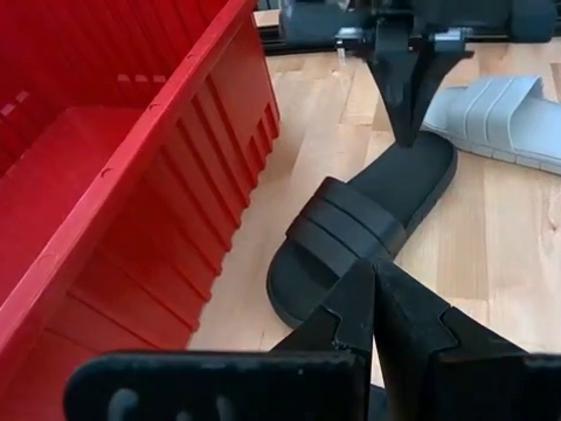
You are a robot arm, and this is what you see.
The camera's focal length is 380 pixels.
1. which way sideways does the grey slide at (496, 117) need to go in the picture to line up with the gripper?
left
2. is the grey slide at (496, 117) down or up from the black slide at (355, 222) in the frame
up
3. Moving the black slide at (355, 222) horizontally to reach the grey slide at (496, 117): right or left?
right
